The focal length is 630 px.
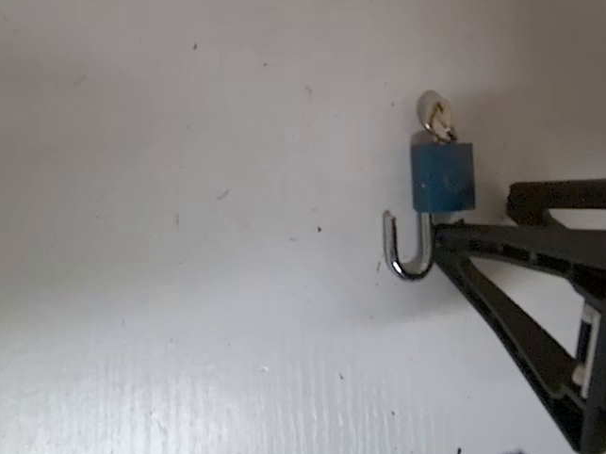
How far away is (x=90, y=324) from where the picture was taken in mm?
179

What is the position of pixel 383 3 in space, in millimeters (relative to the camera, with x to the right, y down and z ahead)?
(29, -80, 242)

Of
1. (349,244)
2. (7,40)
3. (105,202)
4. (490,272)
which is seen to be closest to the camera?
(7,40)

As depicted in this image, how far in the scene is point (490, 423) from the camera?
0.289 m

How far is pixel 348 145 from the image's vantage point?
235mm

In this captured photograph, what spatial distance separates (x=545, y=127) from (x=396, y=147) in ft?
0.301

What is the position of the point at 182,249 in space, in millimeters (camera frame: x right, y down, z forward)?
(-39, 6, 195)

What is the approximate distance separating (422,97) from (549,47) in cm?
8.5

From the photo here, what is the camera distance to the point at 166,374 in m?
0.195

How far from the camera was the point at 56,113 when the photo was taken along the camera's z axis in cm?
16.7

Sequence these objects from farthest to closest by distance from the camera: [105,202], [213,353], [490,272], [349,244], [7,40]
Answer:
[490,272] > [349,244] > [213,353] > [105,202] > [7,40]

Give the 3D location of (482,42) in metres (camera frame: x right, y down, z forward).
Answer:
(0.073, -0.074, 0.278)

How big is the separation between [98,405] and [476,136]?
0.181m

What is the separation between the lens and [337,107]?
0.231 metres

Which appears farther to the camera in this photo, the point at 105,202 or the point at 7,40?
the point at 105,202

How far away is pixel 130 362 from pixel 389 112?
0.129 m

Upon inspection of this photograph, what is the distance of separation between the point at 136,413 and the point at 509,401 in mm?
170

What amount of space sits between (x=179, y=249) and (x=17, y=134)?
0.197 ft

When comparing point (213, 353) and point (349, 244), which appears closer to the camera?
point (213, 353)

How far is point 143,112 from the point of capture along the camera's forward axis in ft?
0.604

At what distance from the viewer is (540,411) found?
12.18 inches

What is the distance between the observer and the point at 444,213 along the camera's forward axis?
0.265 metres

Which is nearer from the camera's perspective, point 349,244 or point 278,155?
point 278,155
